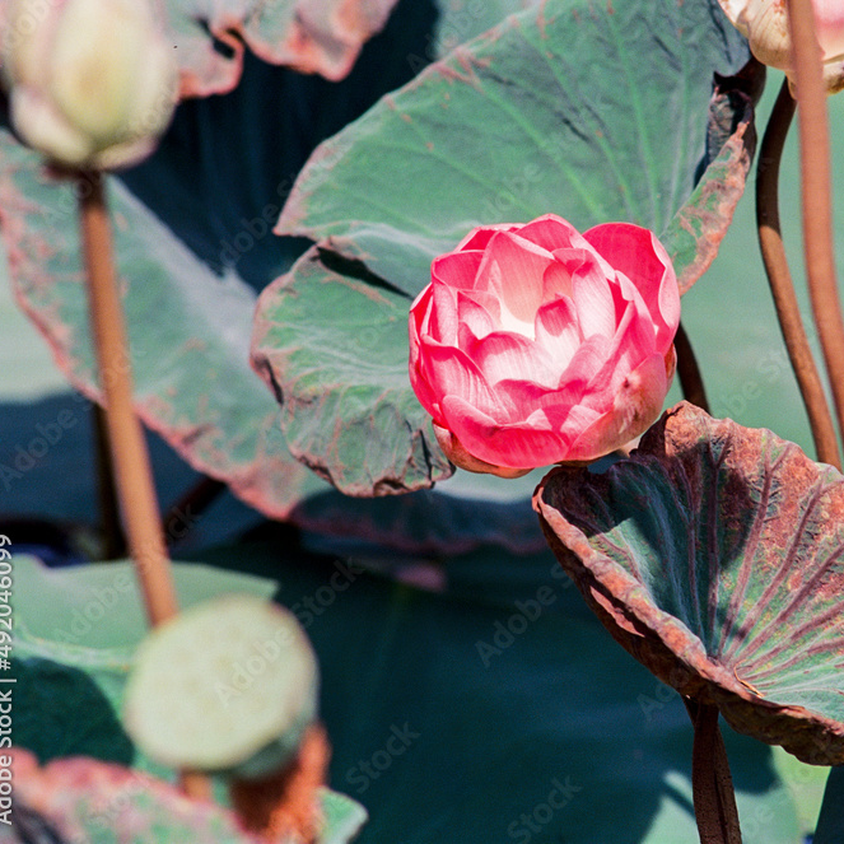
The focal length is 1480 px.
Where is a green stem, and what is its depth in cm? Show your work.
Pixel: (787, 287)
Endpoints: (783, 84), (825, 462)
Size in pixels = √((825 − 783)² + (462 − 84)²) = 380 px
Actual size ≈ 16.6 cm
Distance = focal length × actual size ÷ size in pixels = 1480 × 16.6 ÷ 380 = 64.7 cm
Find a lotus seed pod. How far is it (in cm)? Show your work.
Pixel: (223, 689)
Endpoints: (126, 730), (312, 651)
Size in pixels = √((312 − 126)² + (730 − 651)²) = 202 px
Actual size ≈ 9.4 cm
Distance = focal length × actual size ÷ size in pixels = 1480 × 9.4 ÷ 202 = 68.9 cm
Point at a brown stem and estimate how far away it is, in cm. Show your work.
Pixel: (127, 422)
Endpoints: (87, 172), (189, 793)
Size in pixels = √((189 − 87)² + (793 − 172)²) = 629 px
Actual size ≈ 23.6 cm
Distance = focal length × actual size ÷ size in pixels = 1480 × 23.6 ÷ 629 = 55.5 cm
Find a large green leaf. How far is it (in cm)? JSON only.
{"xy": [752, 579], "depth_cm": 60.9}
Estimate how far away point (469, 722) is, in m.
0.85
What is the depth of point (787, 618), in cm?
60.2
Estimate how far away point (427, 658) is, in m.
0.89
